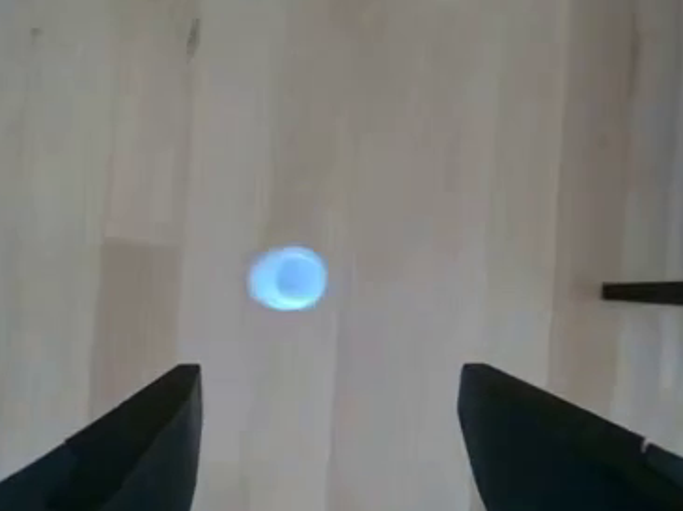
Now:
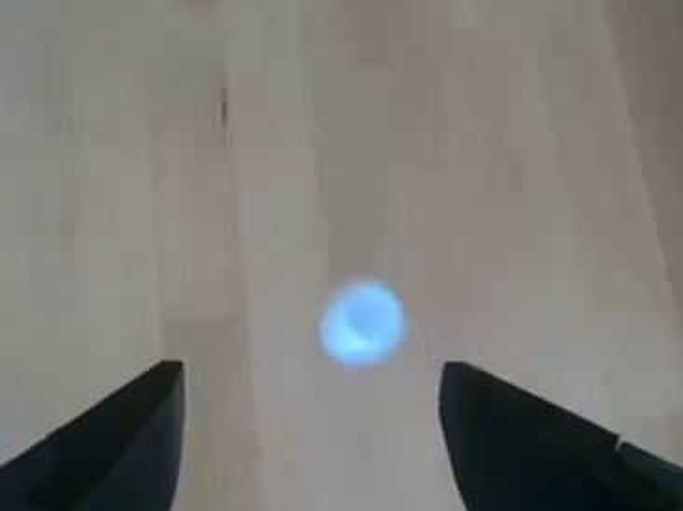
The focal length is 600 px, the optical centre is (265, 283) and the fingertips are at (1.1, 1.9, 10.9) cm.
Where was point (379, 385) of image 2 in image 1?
[296, 332]
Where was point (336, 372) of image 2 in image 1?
[259, 315]
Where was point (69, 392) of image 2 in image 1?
[2, 295]
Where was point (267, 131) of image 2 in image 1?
[231, 72]
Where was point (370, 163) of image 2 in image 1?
[323, 123]
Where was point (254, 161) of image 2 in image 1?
[213, 100]
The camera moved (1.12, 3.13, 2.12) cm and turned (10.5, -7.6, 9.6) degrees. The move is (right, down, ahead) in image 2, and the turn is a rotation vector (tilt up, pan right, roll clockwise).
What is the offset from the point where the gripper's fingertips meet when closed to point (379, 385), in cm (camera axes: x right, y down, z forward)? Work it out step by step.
Match in image 1: (296, 332)
Lens distortion: small
Corrected for the turn = (296, 332) rotated by (-10.5, 7.6, -9.6) degrees = (397, 434)
Disparity in y = 434 − 385 = 49 px
Pixels from centre = 434 − 283 = 151 px
Depth = (focal length × move down − pixels from centre × move ahead) ÷ disparity = (600 × 3.13 − 151 × 2.12) ÷ 49 = (1878 − 320.12) ÷ 49 = 1557.88 ÷ 49 = 31.8 cm
Right of the camera = (x − centre x) × depth ÷ focal length = (379 − 265) × 31.8 ÷ 600 = 6.0 cm
Down from the camera = (y − centre y) × depth ÷ focal length = (385 − 283) × 31.8 ÷ 600 = 5.4 cm
From the fingertips = (right, down, depth) − fingertips = (6.0, 5.4, 31.8) − (1.1, 1.9, 10.9) = (4.9, 3.5, 20.9) cm
Would the fingertips close on that exact spot? no
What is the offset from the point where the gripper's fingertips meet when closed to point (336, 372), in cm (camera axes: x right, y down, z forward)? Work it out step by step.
Match in image 1: (259, 315)
Lens distortion: small
Corrected for the turn = (259, 315) rotated by (-10.5, 7.6, -9.6) degrees = (355, 422)
Disparity in y = 422 − 372 = 50 px
Pixels from centre = 422 − 283 = 139 px
Depth = (focal length × move down − pixels from centre × move ahead) ÷ disparity = (600 × 3.13 − 139 × 2.12) ÷ 50 = (1878 − 294.68) ÷ 50 = 1583.32 ÷ 50 = 31.7 cm
Right of the camera = (x − centre x) × depth ÷ focal length = (336 − 265) × 31.7 ÷ 600 = 3.8 cm
Down from the camera = (y − centre y) × depth ÷ focal length = (372 − 283) × 31.7 ÷ 600 = 4.7 cm
From the fingertips = (right, down, depth) − fingertips = (3.8, 4.7, 31.7) − (1.1, 1.9, 10.9) = (2.7, 2.8, 20.8) cm
Would the fingertips close on that exact spot? no
